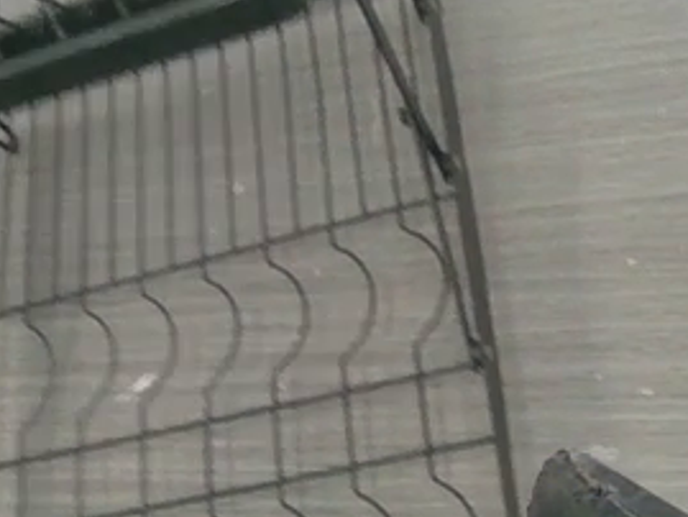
please estimate depth for the surface at (359, 359)
A: 526 mm B: 343 mm
Answer:
A
Tell me the distance from the viewpoint to the surface at (126, 252).
A: 1791 mm B: 1246 mm C: 867 mm D: 603 mm
Answer:
D
What's the length of the vector from the surface at (180, 34) to the surface at (533, 267)?
A: 370 mm B: 246 mm
Answer:
B
Report the depth value at the surface at (484, 295).
A: 318 mm B: 513 mm
Answer:
B
Which one is closer to the lens, the surface at (164, 510) or the surface at (180, 34), in this image?
A: the surface at (180, 34) B: the surface at (164, 510)
Answer:
A
I want to know how far the surface at (359, 359) is from the surface at (126, 252).
A: 92 mm B: 157 mm C: 54 mm D: 32 mm
Answer:
B
